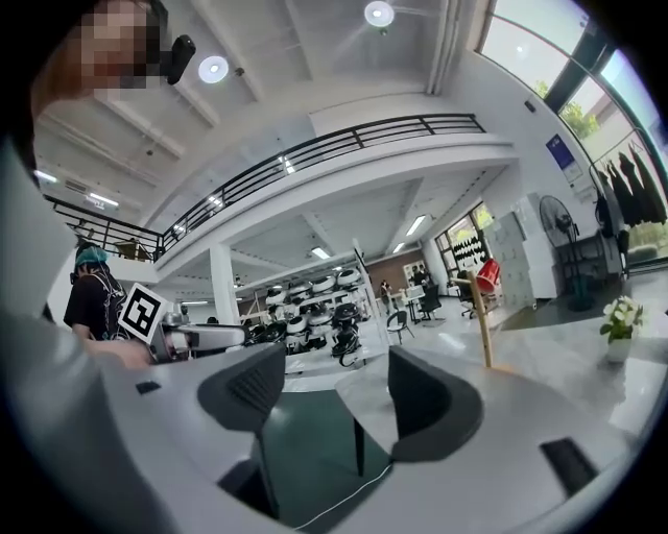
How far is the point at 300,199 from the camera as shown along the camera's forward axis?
75.56 inches

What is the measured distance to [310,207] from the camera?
6.716 ft

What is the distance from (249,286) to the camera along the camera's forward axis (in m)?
2.018

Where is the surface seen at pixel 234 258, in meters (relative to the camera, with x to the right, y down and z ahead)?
(-2.231, -0.226, 3.024)

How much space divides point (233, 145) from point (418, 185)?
422.8 cm

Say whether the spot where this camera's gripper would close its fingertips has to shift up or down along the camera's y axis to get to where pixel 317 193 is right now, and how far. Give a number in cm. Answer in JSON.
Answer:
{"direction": "up", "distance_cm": 101.7}

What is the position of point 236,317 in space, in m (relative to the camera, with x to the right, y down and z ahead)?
(-1.520, 0.737, 2.060)

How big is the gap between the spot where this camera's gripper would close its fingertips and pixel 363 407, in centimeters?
51.6

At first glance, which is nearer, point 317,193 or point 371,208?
point 317,193

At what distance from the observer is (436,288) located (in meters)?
3.463

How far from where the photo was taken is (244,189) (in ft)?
7.842

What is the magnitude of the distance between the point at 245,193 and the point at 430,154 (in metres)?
3.031

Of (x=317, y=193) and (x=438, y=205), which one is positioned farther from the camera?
(x=438, y=205)

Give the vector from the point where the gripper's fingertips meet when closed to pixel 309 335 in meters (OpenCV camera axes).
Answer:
(-0.331, 0.747, 1.669)

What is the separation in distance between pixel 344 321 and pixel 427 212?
3767mm

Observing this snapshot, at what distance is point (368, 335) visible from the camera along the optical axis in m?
2.334

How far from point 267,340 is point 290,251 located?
8.753ft

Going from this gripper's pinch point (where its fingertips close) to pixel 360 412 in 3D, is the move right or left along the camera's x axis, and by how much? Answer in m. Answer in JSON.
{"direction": "right", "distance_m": 0.079}

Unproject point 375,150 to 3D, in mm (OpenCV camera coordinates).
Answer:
(488, -1539, 1734)

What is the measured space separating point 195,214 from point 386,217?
4.347m

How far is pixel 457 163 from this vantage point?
1645mm

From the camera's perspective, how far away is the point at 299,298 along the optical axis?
1849 mm

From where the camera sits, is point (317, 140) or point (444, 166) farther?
point (317, 140)

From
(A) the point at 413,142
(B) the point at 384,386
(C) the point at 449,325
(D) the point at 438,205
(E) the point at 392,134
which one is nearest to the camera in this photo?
(B) the point at 384,386

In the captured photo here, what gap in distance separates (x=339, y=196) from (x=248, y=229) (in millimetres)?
1394

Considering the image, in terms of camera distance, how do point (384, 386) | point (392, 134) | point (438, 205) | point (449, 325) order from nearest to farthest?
point (384, 386)
point (392, 134)
point (449, 325)
point (438, 205)

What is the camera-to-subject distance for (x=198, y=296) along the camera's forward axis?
450.6 centimetres
